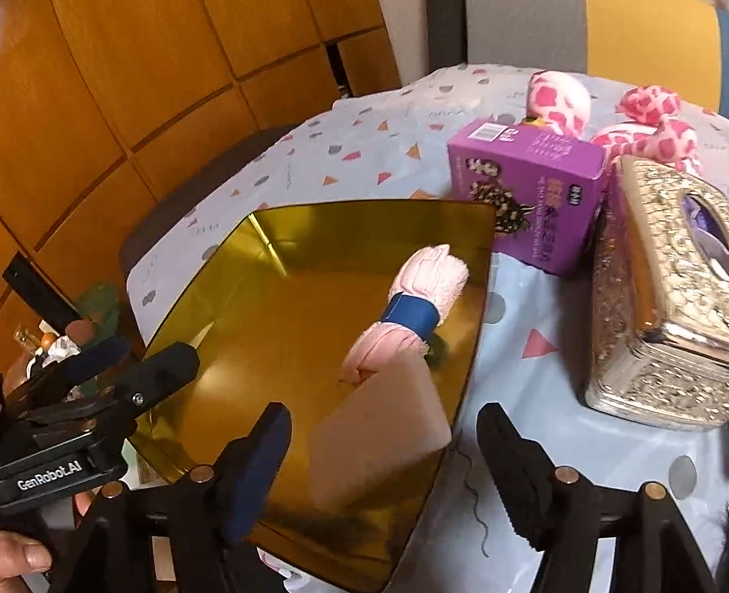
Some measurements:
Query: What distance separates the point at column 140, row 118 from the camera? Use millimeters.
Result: Estimated at 663 mm.
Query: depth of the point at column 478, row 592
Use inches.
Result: 4.9 in, roughly.
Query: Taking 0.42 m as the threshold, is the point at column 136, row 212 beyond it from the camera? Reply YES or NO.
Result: YES.
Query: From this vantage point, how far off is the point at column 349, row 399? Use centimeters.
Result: That's 18.4 cm.
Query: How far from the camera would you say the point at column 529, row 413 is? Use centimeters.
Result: I'd say 18.7 cm.
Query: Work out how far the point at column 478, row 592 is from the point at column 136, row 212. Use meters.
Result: Estimated: 1.027 m.
